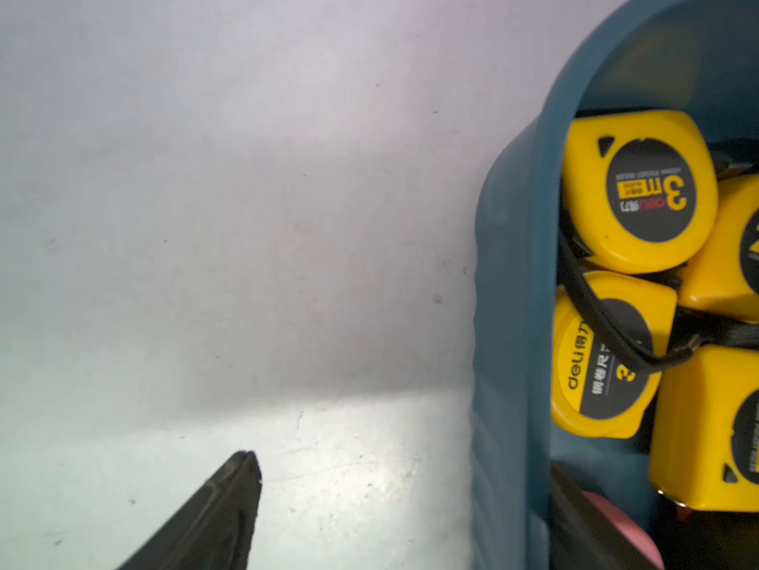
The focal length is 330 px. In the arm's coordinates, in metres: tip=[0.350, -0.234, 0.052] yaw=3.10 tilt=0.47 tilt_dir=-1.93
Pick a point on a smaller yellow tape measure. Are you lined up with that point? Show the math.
Smaller yellow tape measure: pixel (733, 447)
Where the gripper would land: (358, 411)
Gap right in the image ≈ 0.107 m
Gap up in the image ≈ 0.001 m
Image right, in the arm's axes = (cos(yaw), sin(yaw)) = (cos(3.10), sin(3.10)) = (-0.999, 0.042)
Image up, in the arm's axes = (-sin(yaw), cos(yaw)) = (-0.042, -0.999)
Move = gap right * image right + gap up * image up = 0.107 * (-0.999, 0.042) + 0.001 * (-0.042, -0.999) = (-0.107, 0.003) m
New position = tip + move = (0.350, -0.234) + (-0.107, 0.003) = (0.243, -0.231) m
Distance to move = sqrt((-0.107)^2 + 0.003^2) = 0.107 m
Lined up (within 0.02 m)? 0.107 >= 0.02, so no
